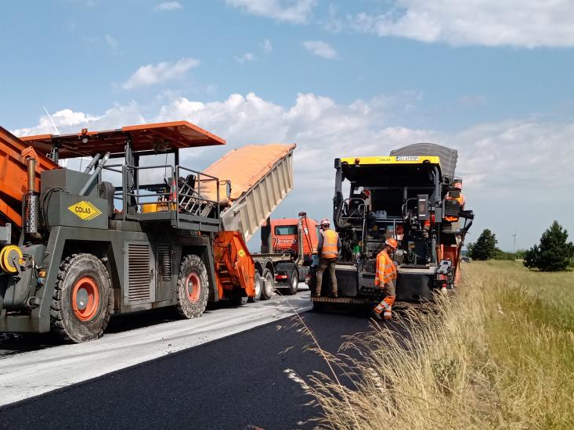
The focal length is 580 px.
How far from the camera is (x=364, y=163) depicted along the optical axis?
33.5ft

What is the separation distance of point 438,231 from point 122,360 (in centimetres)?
615

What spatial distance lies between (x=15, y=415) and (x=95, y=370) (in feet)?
4.73

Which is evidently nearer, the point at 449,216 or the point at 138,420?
the point at 138,420

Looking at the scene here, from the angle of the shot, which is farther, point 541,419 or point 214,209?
point 214,209

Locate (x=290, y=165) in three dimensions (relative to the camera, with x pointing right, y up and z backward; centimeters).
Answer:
(7, 122, -1426)

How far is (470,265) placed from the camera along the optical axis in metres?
31.7

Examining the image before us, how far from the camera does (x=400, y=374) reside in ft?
12.7

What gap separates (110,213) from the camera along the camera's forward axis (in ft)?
25.3

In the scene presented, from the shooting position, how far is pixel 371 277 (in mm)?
9547

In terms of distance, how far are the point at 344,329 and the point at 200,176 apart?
12.7 ft

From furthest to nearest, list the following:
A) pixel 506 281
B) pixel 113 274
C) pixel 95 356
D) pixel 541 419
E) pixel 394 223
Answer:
1. pixel 506 281
2. pixel 394 223
3. pixel 113 274
4. pixel 95 356
5. pixel 541 419

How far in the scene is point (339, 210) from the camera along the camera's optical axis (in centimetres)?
1038

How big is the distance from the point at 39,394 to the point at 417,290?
20.5ft

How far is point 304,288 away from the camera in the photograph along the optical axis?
1830cm

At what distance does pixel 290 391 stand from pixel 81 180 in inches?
164

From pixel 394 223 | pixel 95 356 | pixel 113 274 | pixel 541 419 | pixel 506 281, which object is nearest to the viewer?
pixel 541 419

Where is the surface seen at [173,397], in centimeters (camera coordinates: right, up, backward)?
(-86, -138, -433)

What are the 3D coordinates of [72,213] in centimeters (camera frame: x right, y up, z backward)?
(-259, 2, -688)

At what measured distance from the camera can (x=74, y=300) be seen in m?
6.78

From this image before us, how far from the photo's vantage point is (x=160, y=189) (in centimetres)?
925

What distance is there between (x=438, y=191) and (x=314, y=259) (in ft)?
8.09

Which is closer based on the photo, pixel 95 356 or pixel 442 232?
pixel 95 356
